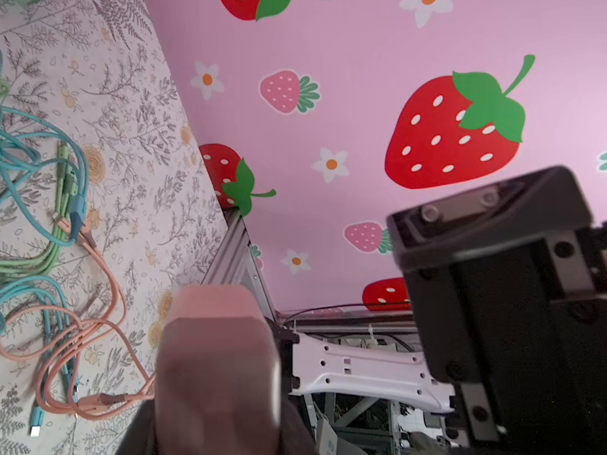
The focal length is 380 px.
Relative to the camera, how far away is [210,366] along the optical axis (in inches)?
2.99

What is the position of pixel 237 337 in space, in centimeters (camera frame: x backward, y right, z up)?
(-8.1, -1.5, -2.2)

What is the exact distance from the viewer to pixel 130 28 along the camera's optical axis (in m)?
0.458

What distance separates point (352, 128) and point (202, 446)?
59.9 centimetres

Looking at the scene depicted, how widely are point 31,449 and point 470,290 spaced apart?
1.115ft

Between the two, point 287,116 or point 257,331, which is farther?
point 287,116

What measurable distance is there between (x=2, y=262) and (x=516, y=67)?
2.108 feet

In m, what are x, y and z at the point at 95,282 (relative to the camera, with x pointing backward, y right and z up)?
(-0.360, -0.219, -0.056)

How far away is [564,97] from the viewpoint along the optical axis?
583mm

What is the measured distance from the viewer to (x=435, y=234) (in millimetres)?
167

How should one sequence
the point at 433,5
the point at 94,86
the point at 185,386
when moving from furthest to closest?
the point at 433,5, the point at 94,86, the point at 185,386

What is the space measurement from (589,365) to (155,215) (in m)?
0.436

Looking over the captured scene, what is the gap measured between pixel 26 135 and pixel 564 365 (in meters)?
0.385

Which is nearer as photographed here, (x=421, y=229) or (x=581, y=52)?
(x=421, y=229)

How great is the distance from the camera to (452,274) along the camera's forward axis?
182mm

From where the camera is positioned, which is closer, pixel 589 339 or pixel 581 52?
pixel 589 339

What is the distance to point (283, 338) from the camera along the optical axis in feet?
1.538

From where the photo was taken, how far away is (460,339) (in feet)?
0.594

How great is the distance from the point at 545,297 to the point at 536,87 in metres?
0.500

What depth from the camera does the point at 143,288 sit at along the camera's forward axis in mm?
436

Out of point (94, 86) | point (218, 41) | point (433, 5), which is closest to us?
point (94, 86)

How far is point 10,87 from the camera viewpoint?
27.9 centimetres

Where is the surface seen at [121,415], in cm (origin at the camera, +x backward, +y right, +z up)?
(-38.0, -19.7, -19.0)
